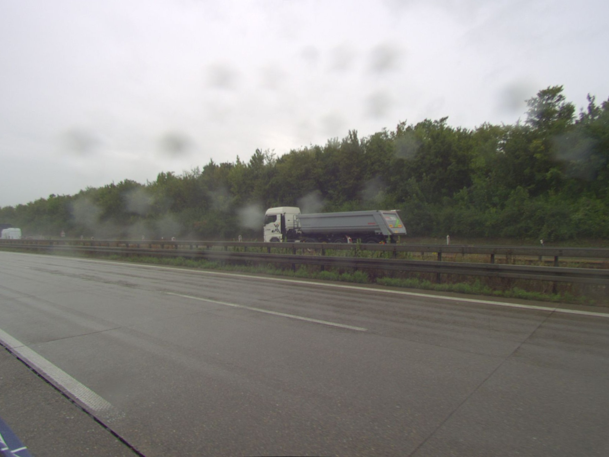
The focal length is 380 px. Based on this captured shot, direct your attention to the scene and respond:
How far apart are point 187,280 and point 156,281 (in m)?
0.84

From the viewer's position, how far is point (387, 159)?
40.8 metres

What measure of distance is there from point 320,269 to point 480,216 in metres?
24.5

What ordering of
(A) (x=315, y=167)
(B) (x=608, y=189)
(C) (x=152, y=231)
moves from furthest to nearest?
(C) (x=152, y=231), (A) (x=315, y=167), (B) (x=608, y=189)

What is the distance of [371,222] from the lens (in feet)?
82.7

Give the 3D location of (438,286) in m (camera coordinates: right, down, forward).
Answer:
(3.35, 1.41, 9.70)

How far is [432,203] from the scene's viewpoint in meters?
36.6

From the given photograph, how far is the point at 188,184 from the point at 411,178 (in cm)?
4005

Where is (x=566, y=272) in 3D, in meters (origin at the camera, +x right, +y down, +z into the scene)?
(5.63, 0.92, 8.44)

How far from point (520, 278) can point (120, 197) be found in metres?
80.5

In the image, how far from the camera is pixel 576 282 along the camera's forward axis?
338 inches

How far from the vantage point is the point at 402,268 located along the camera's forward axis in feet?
36.0

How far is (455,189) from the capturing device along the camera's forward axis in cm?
3819

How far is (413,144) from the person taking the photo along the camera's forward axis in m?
38.3

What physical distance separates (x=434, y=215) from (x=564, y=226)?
974 cm

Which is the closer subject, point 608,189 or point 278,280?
point 278,280

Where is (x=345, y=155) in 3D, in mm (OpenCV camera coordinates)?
(4888, -8510, 45916)

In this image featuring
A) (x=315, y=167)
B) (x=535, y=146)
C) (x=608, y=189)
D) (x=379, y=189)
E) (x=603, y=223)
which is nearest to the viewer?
(x=603, y=223)

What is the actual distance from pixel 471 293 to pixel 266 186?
1713 inches

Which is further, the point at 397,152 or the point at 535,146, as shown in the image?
the point at 397,152

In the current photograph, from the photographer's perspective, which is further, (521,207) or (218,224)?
(218,224)

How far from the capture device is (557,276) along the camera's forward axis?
951 centimetres

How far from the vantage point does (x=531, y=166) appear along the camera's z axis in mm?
32650
